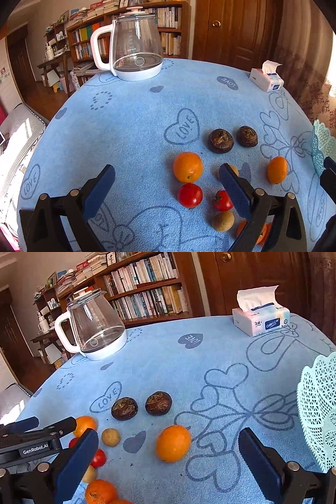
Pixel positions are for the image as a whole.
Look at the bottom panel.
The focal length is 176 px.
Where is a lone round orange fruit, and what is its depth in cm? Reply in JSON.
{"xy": [173, 443], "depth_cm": 17.9}
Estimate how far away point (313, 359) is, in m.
0.240
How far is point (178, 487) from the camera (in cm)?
16.3
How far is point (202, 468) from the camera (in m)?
0.174
